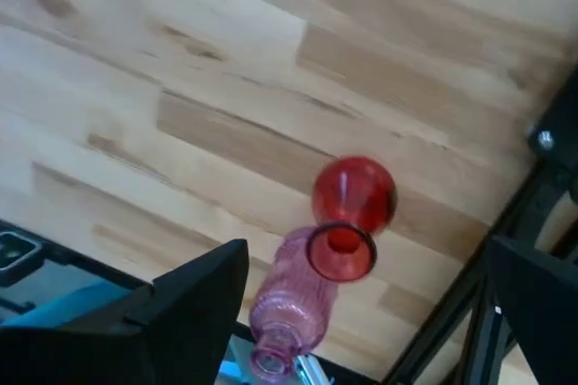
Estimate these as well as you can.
**What's the range from the camera to the red vase at (353, 196), in cm?**
25.4 cm.

**I'm aiming for the ribbed pink vase at (297, 294): left or right from here?**
Left.

**Given the wrist camera frame, should the end effector be moved up or down to point directly at the ribbed pink vase at (297, 294)?**
Down.

**From the tips of the fingers, how far forward along the approach axis is the ribbed pink vase at (297, 294), in cm?**
11.5 cm.

